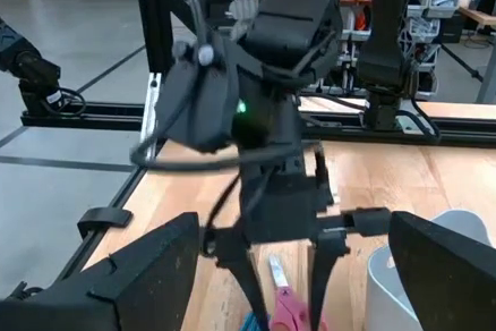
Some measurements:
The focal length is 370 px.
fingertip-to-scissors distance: 26.0 cm
